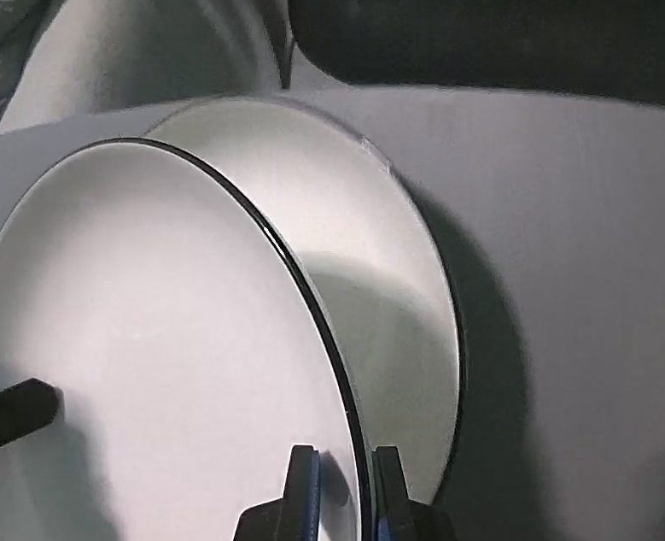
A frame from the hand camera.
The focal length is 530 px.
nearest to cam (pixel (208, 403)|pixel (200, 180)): pixel (200, 180)
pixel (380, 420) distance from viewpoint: 14.5 centimeters
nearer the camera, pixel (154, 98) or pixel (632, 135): pixel (632, 135)
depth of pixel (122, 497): 15.9 centimeters
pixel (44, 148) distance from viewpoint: 27.8 centimeters
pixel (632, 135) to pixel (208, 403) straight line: 14.7 centimeters
